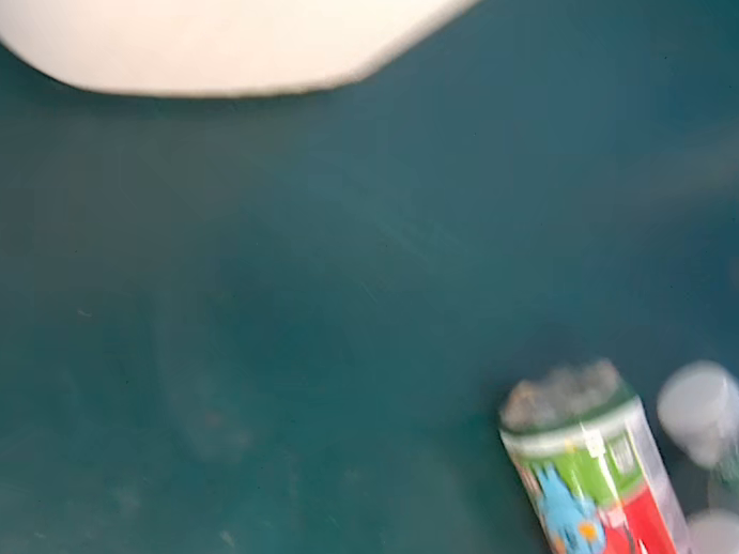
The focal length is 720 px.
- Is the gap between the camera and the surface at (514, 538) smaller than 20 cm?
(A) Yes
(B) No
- (B) No
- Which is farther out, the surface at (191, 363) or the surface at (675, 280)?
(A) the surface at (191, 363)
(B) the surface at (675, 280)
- (B) the surface at (675, 280)
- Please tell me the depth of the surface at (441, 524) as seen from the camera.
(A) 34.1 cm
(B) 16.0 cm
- (A) 34.1 cm
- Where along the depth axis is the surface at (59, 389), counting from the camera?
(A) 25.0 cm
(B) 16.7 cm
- (A) 25.0 cm
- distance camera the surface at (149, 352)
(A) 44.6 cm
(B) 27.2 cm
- (B) 27.2 cm
